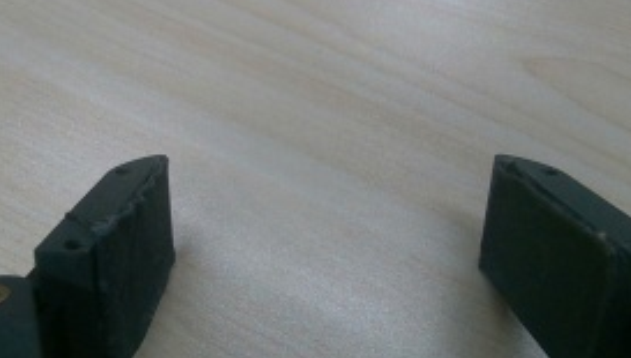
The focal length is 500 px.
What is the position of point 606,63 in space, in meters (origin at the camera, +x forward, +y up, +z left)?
(0.138, 0.031, -0.078)

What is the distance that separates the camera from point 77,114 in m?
0.121

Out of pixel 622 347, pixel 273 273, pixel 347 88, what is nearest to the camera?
pixel 622 347

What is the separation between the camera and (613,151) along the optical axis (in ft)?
0.411

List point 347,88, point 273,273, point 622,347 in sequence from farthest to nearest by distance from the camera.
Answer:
point 347,88 → point 273,273 → point 622,347

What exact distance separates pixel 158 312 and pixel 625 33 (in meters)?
0.143

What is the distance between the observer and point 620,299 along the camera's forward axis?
66 millimetres

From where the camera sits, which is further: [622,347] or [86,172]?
[86,172]

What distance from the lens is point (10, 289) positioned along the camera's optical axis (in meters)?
0.059

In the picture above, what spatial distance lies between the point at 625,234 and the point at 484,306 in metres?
0.044

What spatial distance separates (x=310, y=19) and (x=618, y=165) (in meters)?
0.085

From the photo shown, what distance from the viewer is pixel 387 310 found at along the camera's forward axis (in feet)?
0.342

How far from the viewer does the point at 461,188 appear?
0.388 ft

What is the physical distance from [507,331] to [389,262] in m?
0.026

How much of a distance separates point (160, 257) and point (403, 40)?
0.090 meters

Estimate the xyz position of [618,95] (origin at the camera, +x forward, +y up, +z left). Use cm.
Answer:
(13.3, 2.2, -7.8)

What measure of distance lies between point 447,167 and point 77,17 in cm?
10.8

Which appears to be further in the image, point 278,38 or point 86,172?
point 278,38

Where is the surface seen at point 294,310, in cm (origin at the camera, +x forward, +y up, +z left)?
(10.3, -2.7, 0.4)

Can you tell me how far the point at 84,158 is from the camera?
4.55 inches

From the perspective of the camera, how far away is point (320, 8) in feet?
0.466

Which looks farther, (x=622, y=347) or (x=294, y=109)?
(x=294, y=109)

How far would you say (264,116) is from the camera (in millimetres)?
124
